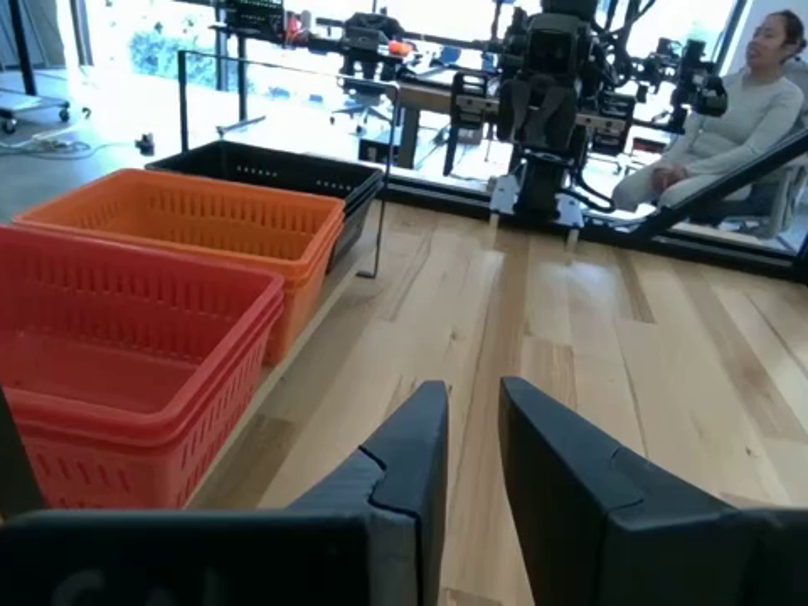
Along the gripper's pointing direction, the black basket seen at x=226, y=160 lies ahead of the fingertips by 39.6 centimetres.
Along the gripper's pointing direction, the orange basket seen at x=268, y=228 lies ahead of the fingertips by 26.9 centimetres.
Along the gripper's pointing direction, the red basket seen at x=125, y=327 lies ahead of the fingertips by 17.0 centimetres.
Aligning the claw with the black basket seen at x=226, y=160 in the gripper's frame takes 18.2 centimetres to the left and 1.4 centimetres up.
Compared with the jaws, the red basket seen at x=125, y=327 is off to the left.
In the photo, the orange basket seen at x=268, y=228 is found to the left of the gripper.
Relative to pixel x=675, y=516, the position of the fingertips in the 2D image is higher.
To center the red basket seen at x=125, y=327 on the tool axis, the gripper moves 16.8 centimetres to the left and 5.3 centimetres down.
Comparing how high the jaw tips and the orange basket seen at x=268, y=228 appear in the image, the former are lower.
